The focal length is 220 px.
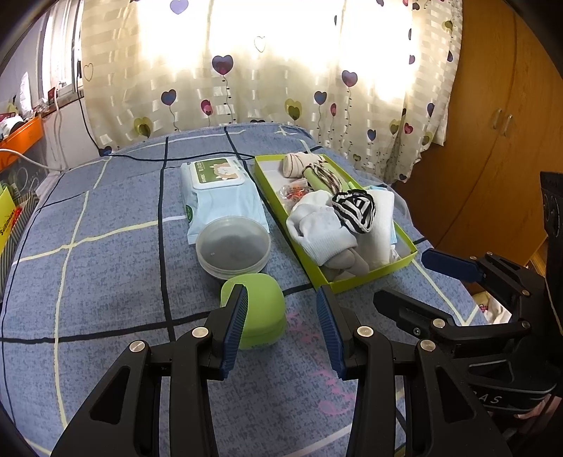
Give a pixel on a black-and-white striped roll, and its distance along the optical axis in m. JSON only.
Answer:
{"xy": [354, 210], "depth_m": 0.229}

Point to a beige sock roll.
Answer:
[299, 165]

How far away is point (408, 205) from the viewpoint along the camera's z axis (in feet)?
3.156

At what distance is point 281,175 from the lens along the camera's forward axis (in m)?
0.399

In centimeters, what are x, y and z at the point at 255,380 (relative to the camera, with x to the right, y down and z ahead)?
(-2.2, 12.7, 15.9)

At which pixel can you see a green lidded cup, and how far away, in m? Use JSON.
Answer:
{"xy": [260, 309], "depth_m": 0.151}

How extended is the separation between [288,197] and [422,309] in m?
0.257

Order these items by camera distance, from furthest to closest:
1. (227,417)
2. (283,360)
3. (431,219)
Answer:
(431,219)
(283,360)
(227,417)

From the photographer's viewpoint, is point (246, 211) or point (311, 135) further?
point (311, 135)

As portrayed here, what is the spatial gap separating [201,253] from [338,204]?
15.8 cm

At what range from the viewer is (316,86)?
0.534 metres

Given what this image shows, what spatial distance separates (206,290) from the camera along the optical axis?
21.7 centimetres

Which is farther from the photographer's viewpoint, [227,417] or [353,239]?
[353,239]

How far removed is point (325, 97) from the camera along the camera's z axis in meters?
0.559

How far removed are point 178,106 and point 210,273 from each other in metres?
0.528

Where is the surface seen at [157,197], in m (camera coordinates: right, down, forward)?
(-0.203, -0.064, 0.316)

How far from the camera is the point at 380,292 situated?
4.77 inches

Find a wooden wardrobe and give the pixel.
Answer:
(500, 122)

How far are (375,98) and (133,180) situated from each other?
0.798 metres

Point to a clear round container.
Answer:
[232,245]

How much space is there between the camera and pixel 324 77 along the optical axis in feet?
1.693

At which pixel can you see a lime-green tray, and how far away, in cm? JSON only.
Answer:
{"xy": [373, 278], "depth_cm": 24.1}

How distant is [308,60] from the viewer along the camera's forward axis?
47.8 cm
